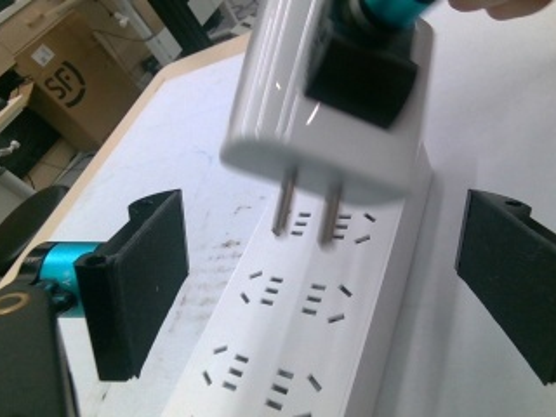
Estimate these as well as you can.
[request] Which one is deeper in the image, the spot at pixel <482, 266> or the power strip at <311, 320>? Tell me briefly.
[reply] the power strip at <311, 320>
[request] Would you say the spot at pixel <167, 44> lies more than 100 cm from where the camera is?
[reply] yes
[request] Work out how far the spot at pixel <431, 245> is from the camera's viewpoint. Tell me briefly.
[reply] Close to 20.4 cm.
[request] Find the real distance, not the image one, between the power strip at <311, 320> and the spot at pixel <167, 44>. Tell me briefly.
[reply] I get 281.1 cm.
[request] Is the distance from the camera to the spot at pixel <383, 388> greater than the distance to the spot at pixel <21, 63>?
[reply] no
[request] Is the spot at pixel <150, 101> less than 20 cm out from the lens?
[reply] no
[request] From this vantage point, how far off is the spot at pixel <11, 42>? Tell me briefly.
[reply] Roughly 249.1 cm from the viewpoint.
